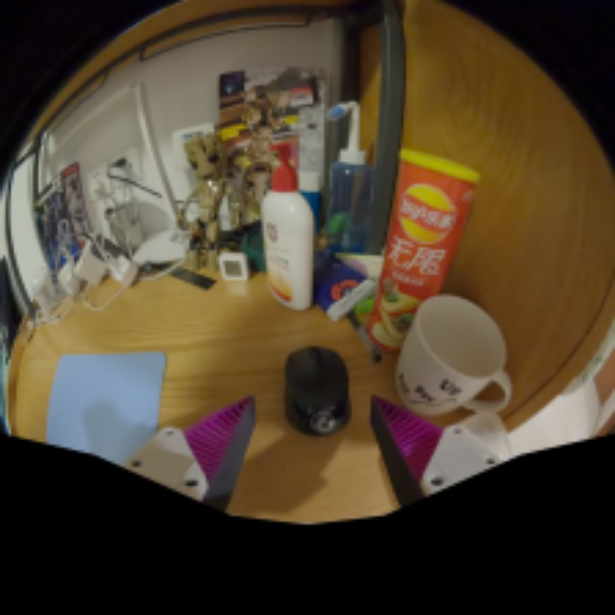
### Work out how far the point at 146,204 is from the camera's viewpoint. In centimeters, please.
42.3 cm.

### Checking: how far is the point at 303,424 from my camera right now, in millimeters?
190 mm.

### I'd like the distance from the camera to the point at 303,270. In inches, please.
10.6 in.

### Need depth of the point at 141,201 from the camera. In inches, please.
16.2 in.

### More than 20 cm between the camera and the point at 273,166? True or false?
True.

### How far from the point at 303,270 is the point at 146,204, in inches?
17.4 in.

